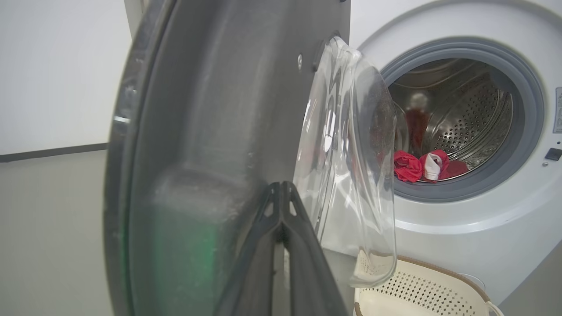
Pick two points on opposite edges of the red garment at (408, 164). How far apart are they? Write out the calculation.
Actual size ≈ 7.5 cm
Edge pixels: (408, 153), (408, 181)
Size in the image = 181 − 153 = 28 px
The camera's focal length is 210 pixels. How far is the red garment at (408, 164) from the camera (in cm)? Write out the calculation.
Distance from the camera = focal length × actual size / size in the image = 210 × 7.5 / 28 = 56.2 cm
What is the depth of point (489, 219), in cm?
47.3
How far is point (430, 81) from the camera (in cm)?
68.8
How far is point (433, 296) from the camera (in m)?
0.570
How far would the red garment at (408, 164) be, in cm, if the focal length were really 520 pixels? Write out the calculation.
Distance from the camera = focal length × actual size / size in the image = 520 × 7.5 / 28 = 139.3 cm
